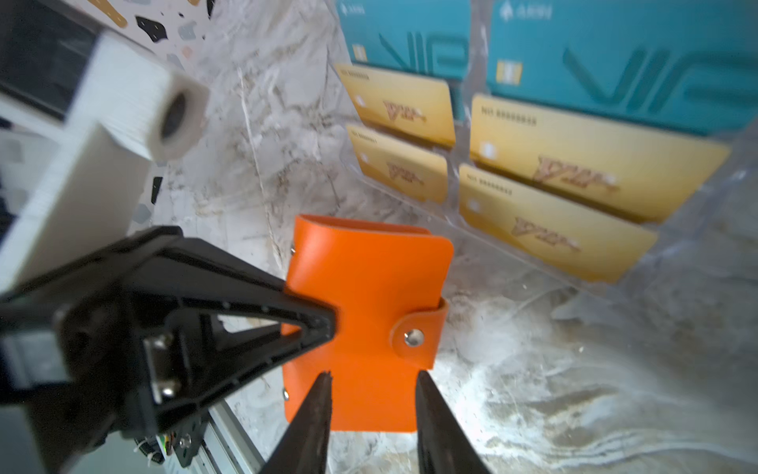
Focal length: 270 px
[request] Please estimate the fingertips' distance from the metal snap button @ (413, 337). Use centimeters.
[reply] The fingertips are 4.3 cm from the metal snap button @ (413, 337).
